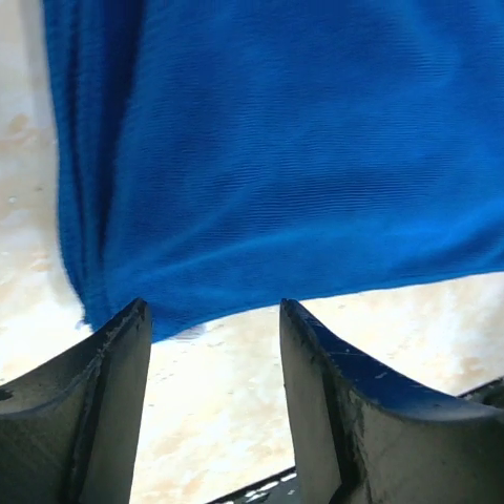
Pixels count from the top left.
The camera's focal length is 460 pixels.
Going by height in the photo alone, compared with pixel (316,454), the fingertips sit higher.
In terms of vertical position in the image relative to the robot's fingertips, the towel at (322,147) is further up.
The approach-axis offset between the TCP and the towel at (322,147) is 7.2cm.
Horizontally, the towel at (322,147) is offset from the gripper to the right.
